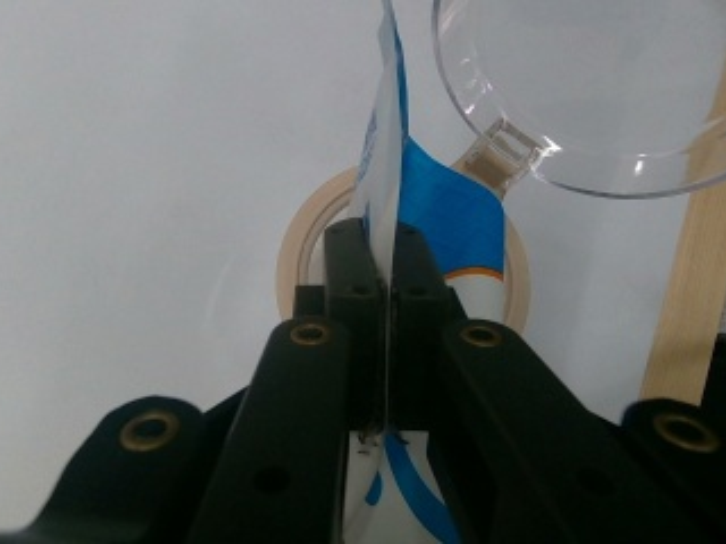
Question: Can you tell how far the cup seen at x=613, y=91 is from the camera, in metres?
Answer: 0.279 m

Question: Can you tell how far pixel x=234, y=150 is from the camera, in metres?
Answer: 0.251 m

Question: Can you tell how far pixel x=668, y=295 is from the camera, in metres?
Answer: 0.271 m

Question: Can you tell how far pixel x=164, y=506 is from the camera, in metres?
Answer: 0.050 m

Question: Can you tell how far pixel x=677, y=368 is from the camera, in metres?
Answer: 0.265 m

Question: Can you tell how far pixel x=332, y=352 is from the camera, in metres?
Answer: 0.074 m

